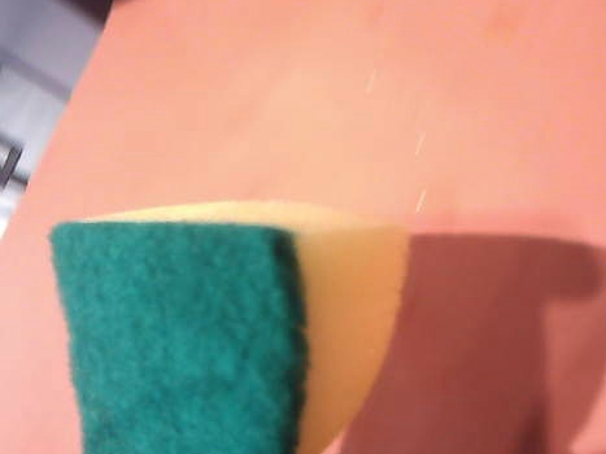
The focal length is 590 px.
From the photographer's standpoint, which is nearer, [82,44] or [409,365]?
[409,365]

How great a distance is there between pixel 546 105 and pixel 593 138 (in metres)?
0.021

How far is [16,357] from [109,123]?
0.165 m

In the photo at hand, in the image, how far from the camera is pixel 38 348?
1.110ft

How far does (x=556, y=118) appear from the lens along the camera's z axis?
0.586 ft

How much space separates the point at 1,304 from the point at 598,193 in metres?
0.378

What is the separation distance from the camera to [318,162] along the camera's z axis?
0.802 ft

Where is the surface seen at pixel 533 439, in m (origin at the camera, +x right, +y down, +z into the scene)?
(0.056, 0.052, 0.142)

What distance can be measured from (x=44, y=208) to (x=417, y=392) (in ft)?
1.131

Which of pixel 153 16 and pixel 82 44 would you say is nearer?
pixel 153 16

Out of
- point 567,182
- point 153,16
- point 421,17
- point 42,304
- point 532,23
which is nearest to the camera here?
point 567,182

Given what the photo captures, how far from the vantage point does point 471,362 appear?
0.161 metres

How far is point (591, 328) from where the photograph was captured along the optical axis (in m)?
0.144

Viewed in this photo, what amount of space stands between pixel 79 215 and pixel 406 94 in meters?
0.242

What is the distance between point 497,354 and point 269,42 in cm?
21.8

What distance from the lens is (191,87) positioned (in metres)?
0.355

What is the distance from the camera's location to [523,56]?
0.650ft

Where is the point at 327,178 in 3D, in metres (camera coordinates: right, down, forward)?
(0.010, -0.019, 0.236)

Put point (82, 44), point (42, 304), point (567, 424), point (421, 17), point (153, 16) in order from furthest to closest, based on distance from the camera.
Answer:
1. point (82, 44)
2. point (153, 16)
3. point (42, 304)
4. point (421, 17)
5. point (567, 424)

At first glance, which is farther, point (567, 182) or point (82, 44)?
point (82, 44)

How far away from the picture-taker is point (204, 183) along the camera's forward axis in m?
0.297

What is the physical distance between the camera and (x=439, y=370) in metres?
0.167

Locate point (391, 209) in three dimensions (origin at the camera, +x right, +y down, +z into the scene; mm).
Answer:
(31, -6, 206)
